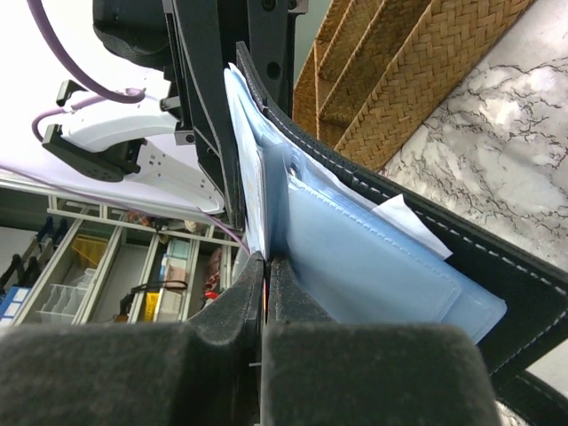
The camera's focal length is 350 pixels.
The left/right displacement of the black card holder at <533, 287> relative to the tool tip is 6 cm right.
